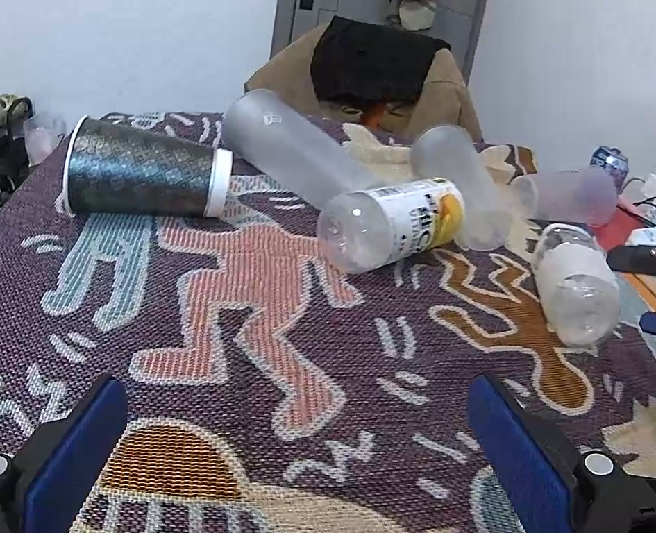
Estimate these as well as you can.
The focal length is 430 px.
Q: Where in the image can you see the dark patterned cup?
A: [146, 178]
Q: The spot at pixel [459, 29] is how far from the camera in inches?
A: 63.3
